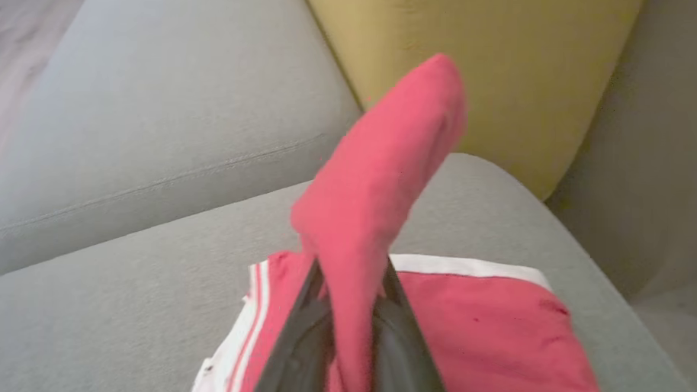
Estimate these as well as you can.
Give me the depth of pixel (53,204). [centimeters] About 46.6 centimeters.
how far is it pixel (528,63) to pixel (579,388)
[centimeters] About 35.5 centimeters.
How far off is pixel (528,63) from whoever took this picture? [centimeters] About 43.2 centimeters.
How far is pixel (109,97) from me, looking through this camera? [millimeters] About 572 millimeters.
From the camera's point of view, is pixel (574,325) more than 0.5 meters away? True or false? False.
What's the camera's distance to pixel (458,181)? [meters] About 0.374 meters.
